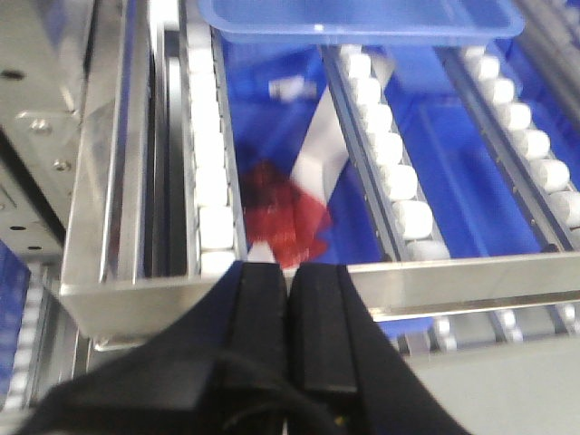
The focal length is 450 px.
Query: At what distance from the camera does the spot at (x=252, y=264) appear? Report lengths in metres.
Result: 0.113 metres.
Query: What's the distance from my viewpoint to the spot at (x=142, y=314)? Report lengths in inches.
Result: 10.7 inches.
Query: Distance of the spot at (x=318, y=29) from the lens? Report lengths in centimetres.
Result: 42.0 centimetres.
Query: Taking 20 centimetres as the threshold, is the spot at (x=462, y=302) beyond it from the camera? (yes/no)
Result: Yes.
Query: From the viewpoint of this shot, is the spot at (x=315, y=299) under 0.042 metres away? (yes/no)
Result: No.
